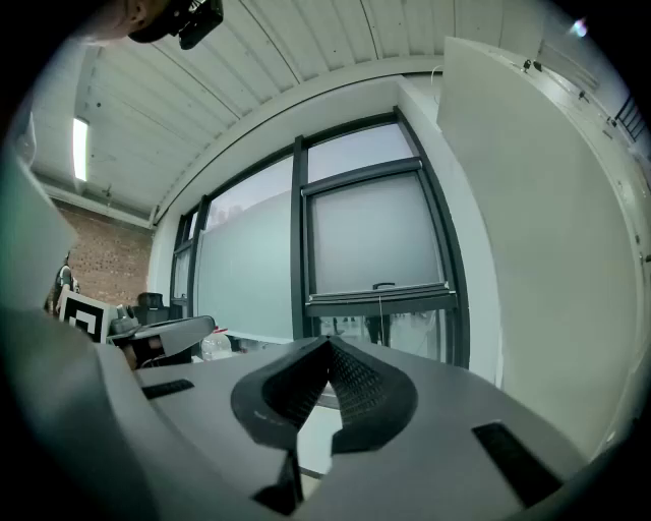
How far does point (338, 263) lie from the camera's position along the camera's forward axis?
0.981 meters

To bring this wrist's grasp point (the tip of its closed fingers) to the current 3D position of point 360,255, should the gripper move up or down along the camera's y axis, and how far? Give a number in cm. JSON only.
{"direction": "up", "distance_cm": 8.1}

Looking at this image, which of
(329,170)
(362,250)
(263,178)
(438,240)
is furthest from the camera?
(263,178)

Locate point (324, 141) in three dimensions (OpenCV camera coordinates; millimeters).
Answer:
(-27, -1166, 1295)

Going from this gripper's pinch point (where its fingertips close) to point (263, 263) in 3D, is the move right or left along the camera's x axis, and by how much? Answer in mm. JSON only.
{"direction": "left", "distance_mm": 513}

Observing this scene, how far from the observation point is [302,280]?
3.117ft

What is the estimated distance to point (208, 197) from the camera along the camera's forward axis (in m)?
1.895

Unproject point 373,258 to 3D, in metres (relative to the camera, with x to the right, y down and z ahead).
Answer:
(0.277, -0.009, 0.904)

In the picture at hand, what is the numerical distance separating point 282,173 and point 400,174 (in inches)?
43.11

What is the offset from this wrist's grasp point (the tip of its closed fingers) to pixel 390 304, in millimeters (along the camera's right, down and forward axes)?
(335, 180, 656)

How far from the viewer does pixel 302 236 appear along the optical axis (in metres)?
1.019

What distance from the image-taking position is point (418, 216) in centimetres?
85.1

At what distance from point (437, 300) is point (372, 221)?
0.599 meters

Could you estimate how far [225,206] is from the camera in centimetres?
167.6

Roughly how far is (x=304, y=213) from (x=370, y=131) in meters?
1.014

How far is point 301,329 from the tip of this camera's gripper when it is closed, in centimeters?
85.7

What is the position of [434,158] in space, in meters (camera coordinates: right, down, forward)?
(0.623, -0.596, 0.691)

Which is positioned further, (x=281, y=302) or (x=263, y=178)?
(x=263, y=178)

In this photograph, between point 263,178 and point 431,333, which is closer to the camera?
point 431,333

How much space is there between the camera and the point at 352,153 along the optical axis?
1155mm

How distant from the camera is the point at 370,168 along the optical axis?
91.8cm

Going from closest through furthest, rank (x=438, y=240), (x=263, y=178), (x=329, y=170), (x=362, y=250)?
(x=438, y=240) → (x=362, y=250) → (x=329, y=170) → (x=263, y=178)

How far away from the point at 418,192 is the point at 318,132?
1.116 m

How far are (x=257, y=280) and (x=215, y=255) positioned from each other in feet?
2.664

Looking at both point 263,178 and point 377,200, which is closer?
point 377,200

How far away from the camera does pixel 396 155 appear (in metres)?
1.007

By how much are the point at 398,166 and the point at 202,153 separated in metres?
2.180
